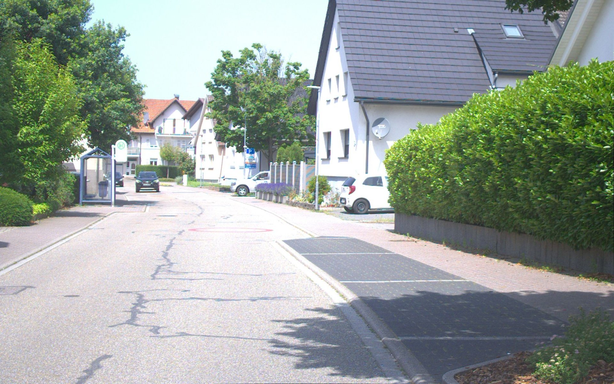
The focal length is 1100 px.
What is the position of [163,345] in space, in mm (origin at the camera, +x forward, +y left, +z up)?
(10048, 1294, -1429)

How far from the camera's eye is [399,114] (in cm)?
4402

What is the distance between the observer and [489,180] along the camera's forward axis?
20.1 m

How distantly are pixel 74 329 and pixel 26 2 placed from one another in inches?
1527

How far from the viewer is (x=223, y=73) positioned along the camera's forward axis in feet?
262

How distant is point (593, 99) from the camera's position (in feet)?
50.4

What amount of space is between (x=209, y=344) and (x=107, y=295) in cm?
433

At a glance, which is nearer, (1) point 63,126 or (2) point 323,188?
(1) point 63,126

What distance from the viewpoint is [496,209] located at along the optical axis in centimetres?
2030

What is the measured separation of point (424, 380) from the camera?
8.23 meters

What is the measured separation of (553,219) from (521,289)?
9.13 feet

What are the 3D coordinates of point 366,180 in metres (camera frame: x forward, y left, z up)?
(40.85, -2.28, 0.28)

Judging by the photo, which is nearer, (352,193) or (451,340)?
(451,340)

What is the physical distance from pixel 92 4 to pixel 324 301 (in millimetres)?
40775

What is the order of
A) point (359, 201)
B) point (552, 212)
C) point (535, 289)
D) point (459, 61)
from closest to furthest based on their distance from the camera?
point (535, 289), point (552, 212), point (359, 201), point (459, 61)

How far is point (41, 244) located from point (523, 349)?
16.0 meters

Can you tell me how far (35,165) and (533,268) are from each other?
21.3 metres

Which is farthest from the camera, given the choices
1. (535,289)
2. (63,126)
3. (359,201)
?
(359,201)

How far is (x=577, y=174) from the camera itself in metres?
15.8

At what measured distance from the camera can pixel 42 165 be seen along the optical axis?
35.1 m

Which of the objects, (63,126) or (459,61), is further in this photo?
(459,61)

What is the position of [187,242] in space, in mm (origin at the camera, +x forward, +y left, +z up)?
(25078, 2690, -1234)

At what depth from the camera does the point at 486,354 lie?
939 cm
